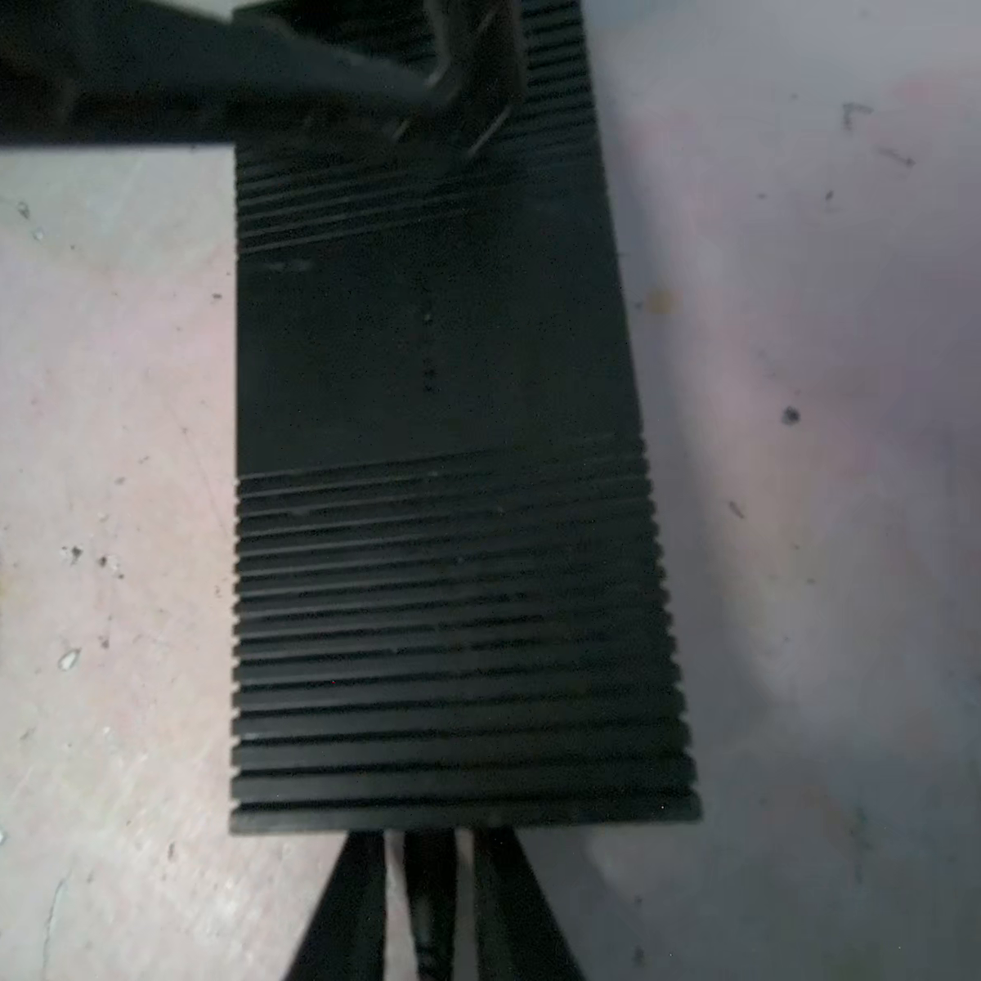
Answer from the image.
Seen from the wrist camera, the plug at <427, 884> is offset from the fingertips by 2 mm right.
